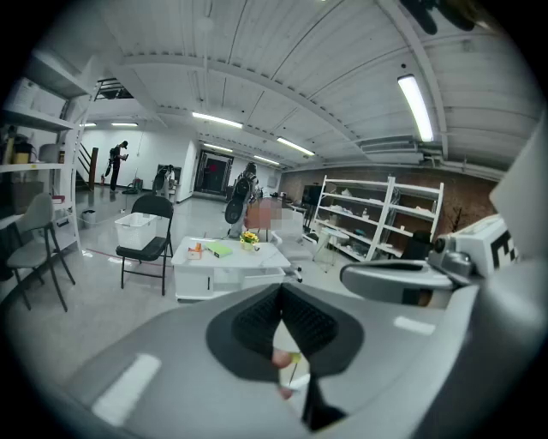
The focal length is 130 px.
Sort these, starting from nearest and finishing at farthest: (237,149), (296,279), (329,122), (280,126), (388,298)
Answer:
(388,298) → (296,279) → (329,122) → (280,126) → (237,149)

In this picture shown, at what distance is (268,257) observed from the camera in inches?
48.05

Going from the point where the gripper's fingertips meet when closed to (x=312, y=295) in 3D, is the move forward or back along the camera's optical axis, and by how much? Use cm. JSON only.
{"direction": "back", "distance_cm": 3.2}

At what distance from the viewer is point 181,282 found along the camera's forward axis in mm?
805

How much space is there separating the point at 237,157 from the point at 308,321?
6240 millimetres

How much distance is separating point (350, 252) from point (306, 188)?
3.03m

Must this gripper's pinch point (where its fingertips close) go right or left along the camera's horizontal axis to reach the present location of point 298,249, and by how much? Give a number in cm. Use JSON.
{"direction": "right", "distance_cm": 26.0}

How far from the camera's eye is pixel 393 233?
7.600ft

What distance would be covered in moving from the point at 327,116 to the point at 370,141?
1282mm

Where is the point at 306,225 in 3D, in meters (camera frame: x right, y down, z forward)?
(1.123, 0.241, 4.920)

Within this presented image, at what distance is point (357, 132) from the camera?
232.4 cm

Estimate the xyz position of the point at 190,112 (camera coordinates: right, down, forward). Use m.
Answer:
(-2.367, -2.903, 2.501)

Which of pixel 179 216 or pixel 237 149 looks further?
pixel 237 149

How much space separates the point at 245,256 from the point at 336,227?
2.79 m

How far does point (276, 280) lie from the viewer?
3.774 feet

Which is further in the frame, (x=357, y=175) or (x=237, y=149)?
(x=237, y=149)

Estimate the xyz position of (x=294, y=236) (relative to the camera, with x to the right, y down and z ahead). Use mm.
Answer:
(234, 238, 1840)

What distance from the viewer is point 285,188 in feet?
20.66

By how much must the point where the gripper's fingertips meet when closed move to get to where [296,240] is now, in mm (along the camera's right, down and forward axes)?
(274, 259, 1803)

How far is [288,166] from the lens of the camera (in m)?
5.88

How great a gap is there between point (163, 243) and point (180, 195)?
4054mm

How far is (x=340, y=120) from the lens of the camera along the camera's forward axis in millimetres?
2137

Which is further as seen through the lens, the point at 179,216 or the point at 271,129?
the point at 271,129

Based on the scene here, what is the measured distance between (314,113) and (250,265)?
8.648ft

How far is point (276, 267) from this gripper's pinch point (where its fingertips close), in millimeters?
1054

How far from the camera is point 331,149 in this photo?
11.728 ft

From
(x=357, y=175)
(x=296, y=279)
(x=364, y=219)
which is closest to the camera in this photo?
(x=296, y=279)
